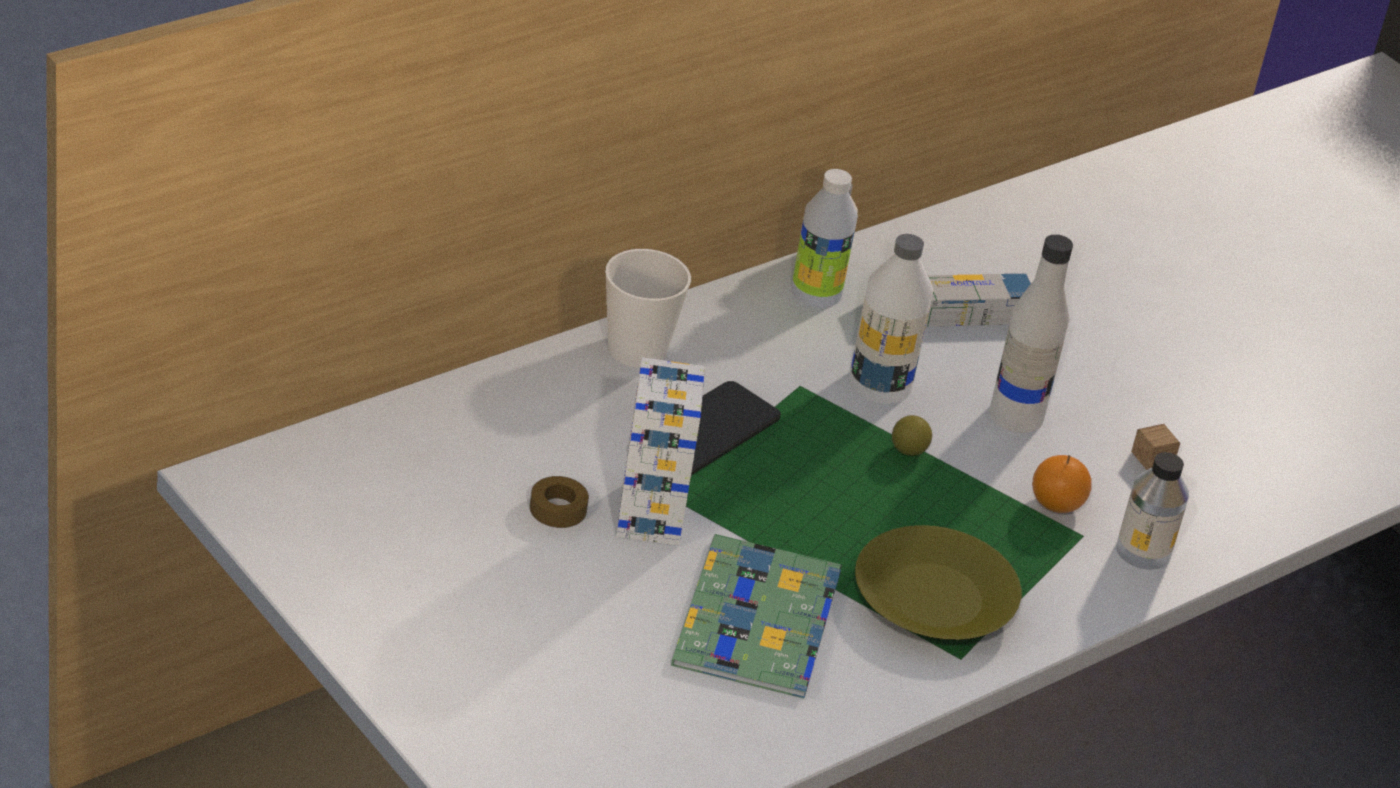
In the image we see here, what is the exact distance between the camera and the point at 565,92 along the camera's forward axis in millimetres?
3428

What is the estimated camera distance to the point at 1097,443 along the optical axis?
10.877 ft

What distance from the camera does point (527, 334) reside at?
3.63 m

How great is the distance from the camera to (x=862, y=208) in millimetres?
3887

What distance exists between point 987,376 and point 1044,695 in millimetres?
692

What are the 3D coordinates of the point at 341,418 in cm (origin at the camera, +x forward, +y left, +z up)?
(318.6, 37.0, -2.5)

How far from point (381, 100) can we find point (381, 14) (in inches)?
4.30

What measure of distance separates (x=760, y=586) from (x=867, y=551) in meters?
0.12

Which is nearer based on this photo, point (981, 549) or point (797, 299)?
point (981, 549)

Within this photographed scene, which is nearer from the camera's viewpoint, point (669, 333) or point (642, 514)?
point (642, 514)

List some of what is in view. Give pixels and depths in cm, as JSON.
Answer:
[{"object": "block", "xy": [1153, 444], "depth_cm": 327.1}, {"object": "bottle", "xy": [1154, 514], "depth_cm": 311.8}]

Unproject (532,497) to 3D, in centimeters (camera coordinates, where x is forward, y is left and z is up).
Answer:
(309.8, 16.8, -10.4)

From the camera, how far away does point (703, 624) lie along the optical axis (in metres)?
3.00

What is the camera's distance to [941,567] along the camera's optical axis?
3116mm

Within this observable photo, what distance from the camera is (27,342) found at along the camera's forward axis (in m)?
4.22

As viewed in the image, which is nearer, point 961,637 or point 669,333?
point 961,637

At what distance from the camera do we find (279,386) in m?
3.42

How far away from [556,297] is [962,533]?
0.70m
